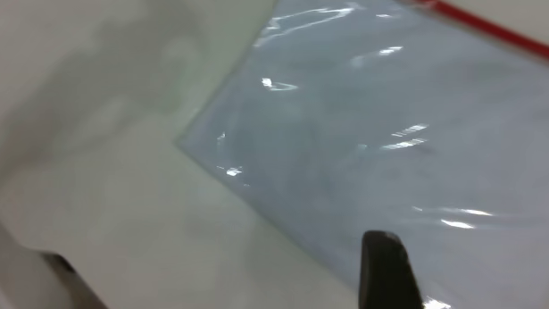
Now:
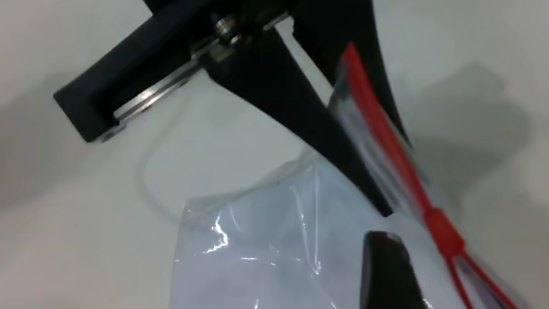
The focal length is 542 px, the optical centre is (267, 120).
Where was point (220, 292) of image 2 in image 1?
[267, 139]
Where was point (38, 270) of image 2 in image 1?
[131, 188]
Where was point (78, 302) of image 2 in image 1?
[173, 189]
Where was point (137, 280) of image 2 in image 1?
[209, 159]
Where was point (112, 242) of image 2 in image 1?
[179, 149]
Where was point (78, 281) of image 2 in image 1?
[166, 180]
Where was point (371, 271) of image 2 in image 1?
on the gripper
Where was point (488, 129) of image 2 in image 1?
out of view
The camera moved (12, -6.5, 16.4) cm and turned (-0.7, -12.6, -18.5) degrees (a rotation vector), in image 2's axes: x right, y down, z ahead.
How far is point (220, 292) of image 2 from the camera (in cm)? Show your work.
In image 1: (267, 139)
Lens distortion: small
Corrected for the turn = (267, 139) rotated by (0.7, 12.6, 18.5) degrees = (381, 151)
Disparity in x = 381 - 220 = 161 px
Pixels from centre = 381 - 267 = 114 px
Depth = (focal length * move right - pixels from centre * move ahead) / disparity = (542 * 12 - 114 * 16.4) / 161 = (6504 - 1869.6) / 161 = 4634.4 / 161 = 28.8 cm
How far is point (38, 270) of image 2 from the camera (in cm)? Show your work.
In image 1: (131, 188)
Lens distortion: small
Corrected for the turn = (131, 188) rotated by (0.7, 12.6, 18.5) degrees = (238, 153)
Disparity in x = 238 - 38 = 200 px
Pixels from centre = 238 - 267 = -29 px
Depth = (focal length * move right - pixels from centre * move ahead) / disparity = (542 * 12 - (-29) * 16.4) / 200 = (6504 - (-475.6)) / 200 = 6979.6 / 200 = 34.9 cm
